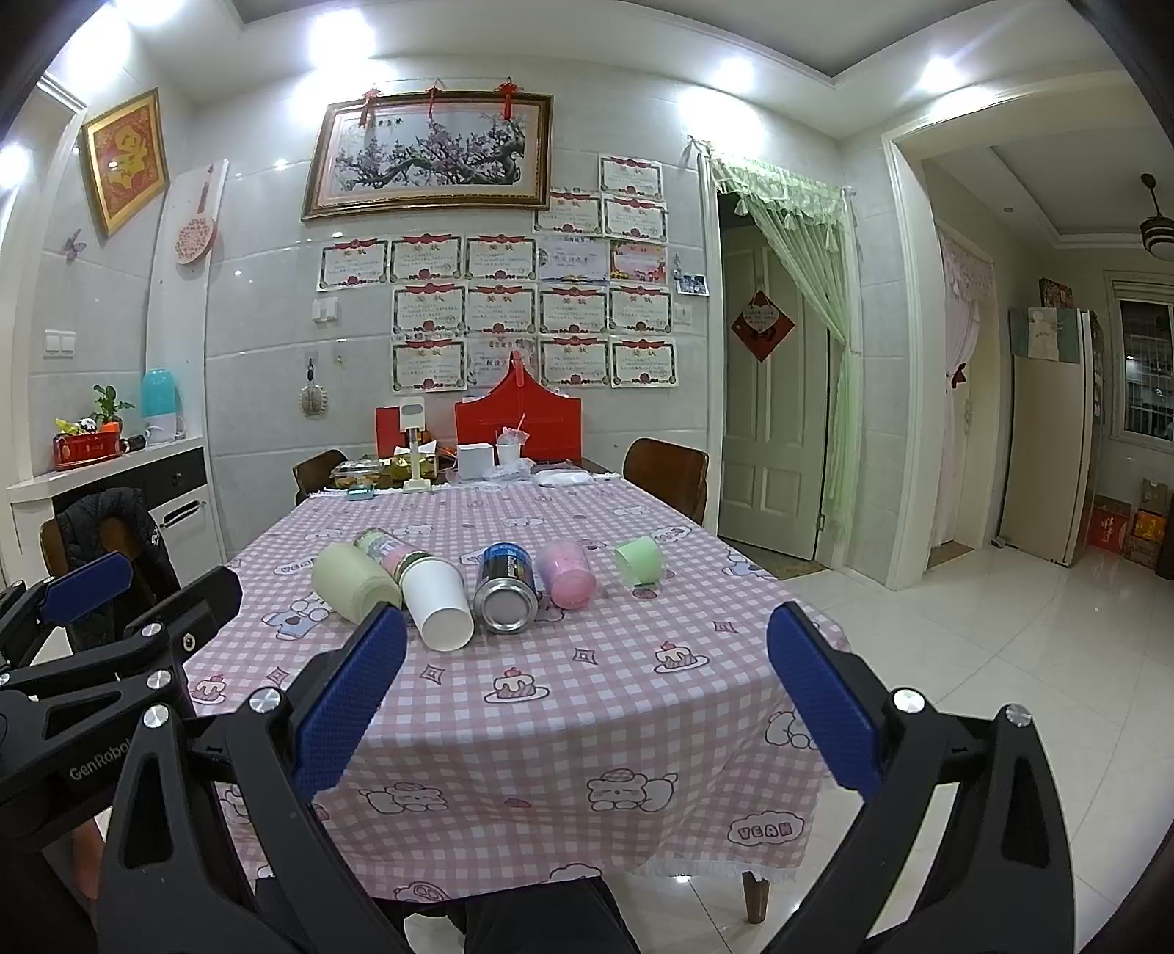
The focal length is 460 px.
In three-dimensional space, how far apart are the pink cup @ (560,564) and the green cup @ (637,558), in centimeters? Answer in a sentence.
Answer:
The real-world distance between the pink cup @ (560,564) and the green cup @ (637,558) is approximately 10.0 centimeters.
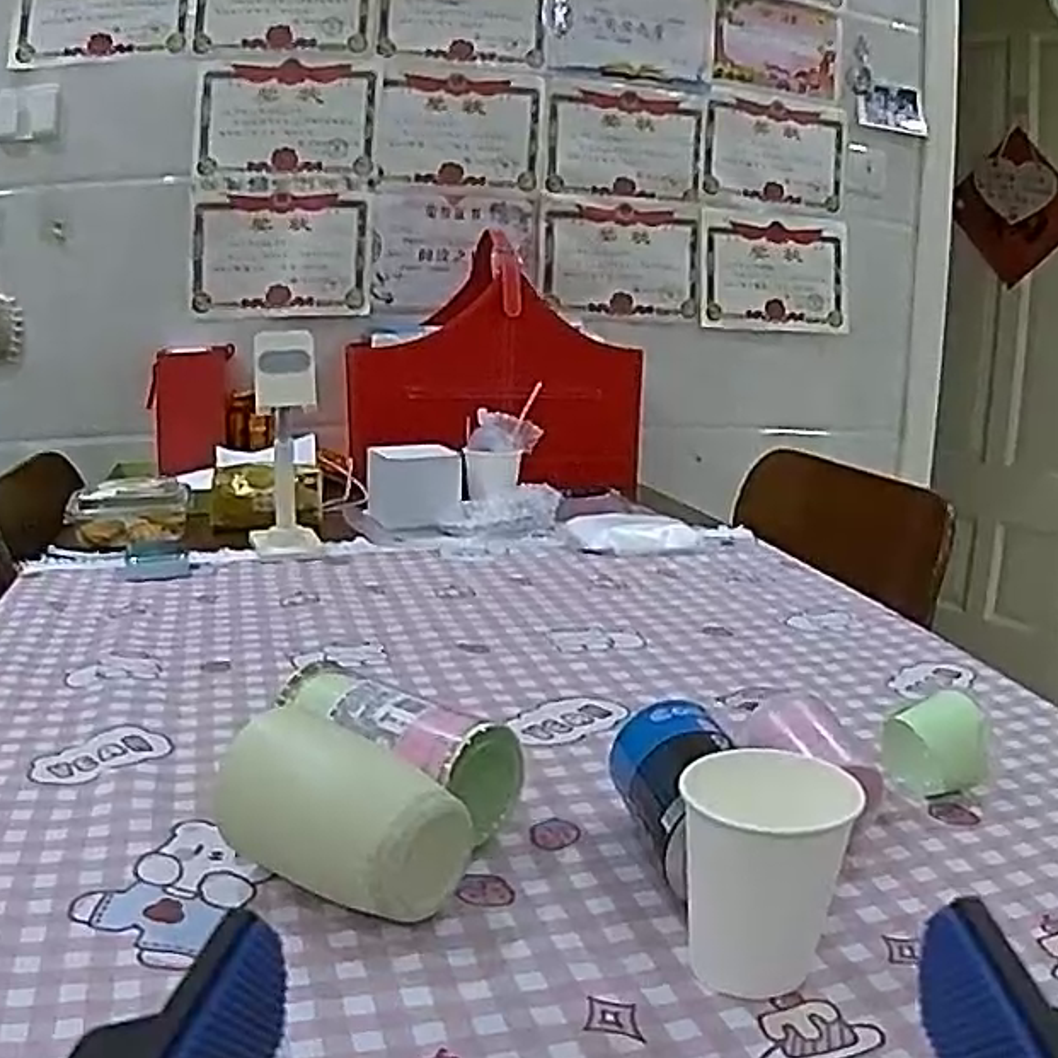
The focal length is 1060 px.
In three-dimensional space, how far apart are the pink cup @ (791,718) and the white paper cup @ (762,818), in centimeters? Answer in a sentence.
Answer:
The real-world distance between the pink cup @ (791,718) and the white paper cup @ (762,818) is approximately 17.5 centimeters.
